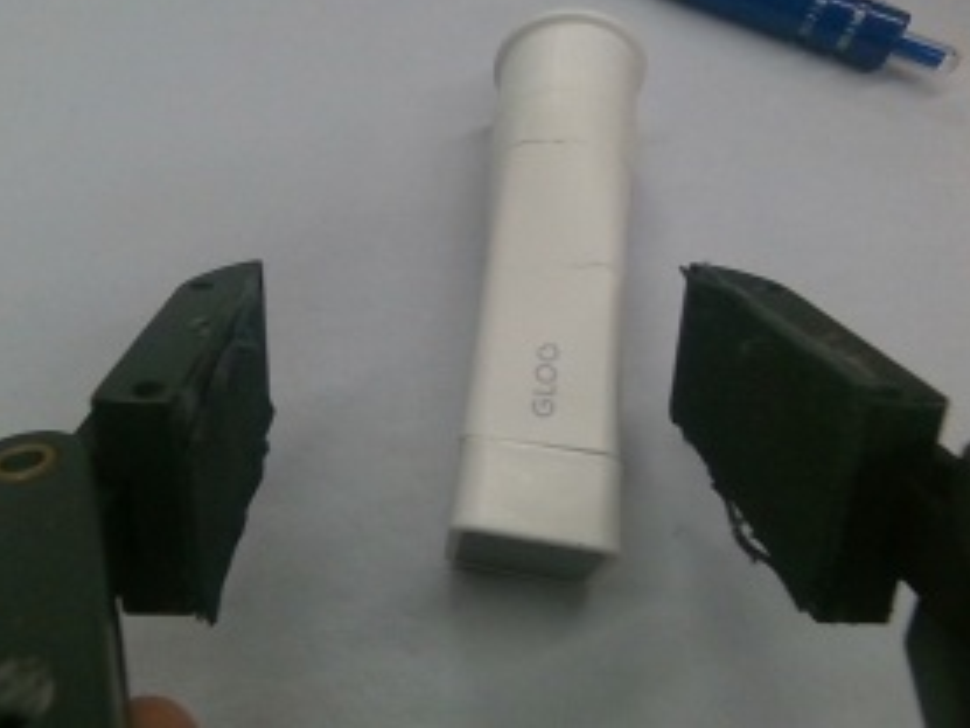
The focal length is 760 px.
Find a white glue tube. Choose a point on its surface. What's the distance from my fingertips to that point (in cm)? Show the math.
Where the fingertips would meet: at (463, 321), depth ≈ 11.2 cm
White glue tube: at (537, 516), depth ≈ 8.9 cm
Forward = object depth − fingertip depth = 8.9 − 11.2 = -2.3 cm
Right of the fingertips ≈ 0.7 cm
Down from the fingertips ≈ 2.2 cm
Total distance = √(forward² + right² + down²) = √((-2.3)² + 0.7² + 2.2²) = 3.3 cm
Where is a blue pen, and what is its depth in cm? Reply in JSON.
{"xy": [807, 12], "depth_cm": 15.4}
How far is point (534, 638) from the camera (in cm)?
9.9
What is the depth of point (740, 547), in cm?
10.5
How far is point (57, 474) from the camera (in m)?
0.06
